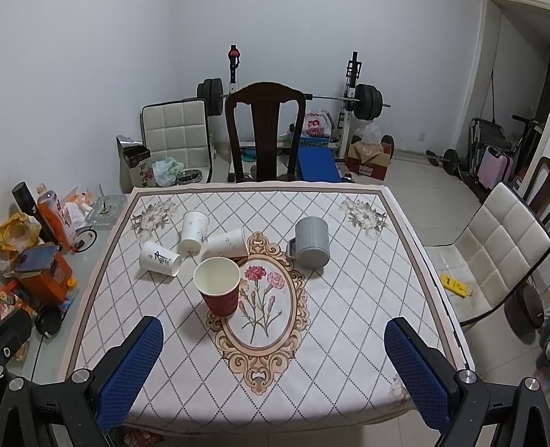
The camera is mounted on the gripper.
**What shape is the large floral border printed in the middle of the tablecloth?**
An oval

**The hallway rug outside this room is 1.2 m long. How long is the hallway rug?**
The hallway rug is 1.2 m long.

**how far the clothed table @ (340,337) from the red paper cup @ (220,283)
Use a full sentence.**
Measured point to point, the clothed table @ (340,337) and the red paper cup @ (220,283) are 266 mm apart.

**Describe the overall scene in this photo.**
A table with a patterned white cover stands in a room, with several cups resting on it, some upright and some on their sides. Chairs surround the table, and gym equipment and assorted clutter can be seen around the room. Dark blue gripper fingers reach in from the bottom corners.

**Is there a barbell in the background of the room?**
Yes, there is

